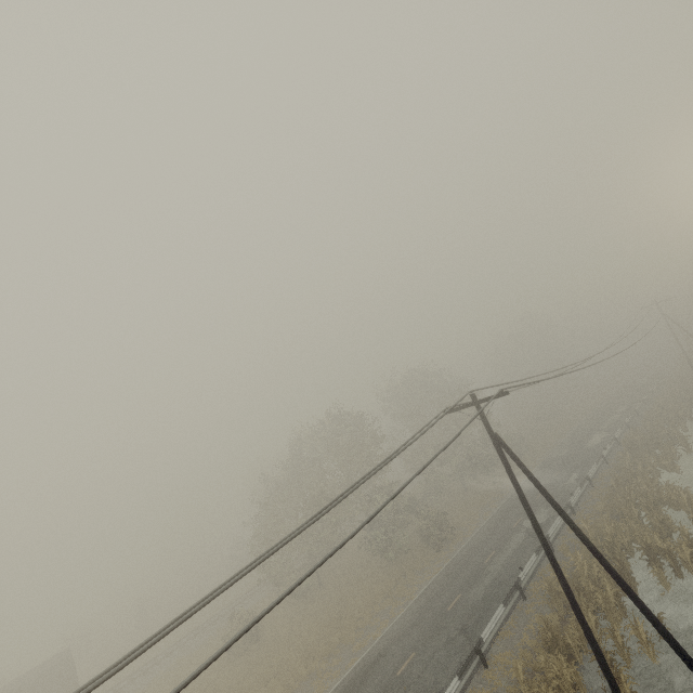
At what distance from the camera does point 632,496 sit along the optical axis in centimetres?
2427

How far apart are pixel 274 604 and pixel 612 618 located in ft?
63.0

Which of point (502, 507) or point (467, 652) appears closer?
point (467, 652)

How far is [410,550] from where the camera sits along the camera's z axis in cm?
3253

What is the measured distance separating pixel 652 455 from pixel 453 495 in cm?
2121

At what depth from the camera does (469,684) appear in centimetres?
1608

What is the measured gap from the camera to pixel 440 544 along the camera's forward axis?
29.9 meters

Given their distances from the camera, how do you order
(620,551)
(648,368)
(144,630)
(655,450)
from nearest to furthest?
(620,551)
(655,450)
(144,630)
(648,368)

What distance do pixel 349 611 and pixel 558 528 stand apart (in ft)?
55.4

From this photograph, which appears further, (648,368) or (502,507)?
(648,368)

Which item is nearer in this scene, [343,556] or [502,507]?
[502,507]

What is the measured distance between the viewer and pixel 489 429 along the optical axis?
13133 mm

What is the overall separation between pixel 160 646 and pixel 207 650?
29.2ft

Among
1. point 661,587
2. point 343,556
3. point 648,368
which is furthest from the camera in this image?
point 648,368

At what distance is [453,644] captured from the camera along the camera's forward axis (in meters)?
18.7
